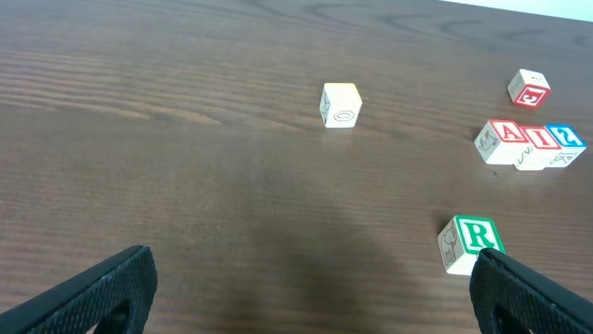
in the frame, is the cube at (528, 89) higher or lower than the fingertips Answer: higher
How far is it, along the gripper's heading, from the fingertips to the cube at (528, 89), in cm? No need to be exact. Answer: 31 centimeters
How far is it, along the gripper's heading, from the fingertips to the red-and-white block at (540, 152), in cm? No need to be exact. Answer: 21 centimeters
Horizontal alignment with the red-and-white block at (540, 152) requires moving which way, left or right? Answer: right
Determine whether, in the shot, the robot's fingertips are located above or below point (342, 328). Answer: above
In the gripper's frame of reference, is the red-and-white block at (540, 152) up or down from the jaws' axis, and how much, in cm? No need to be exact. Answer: down 7 centimeters
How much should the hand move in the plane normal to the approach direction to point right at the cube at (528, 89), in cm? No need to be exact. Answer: right 25 centimeters, down 4 centimeters
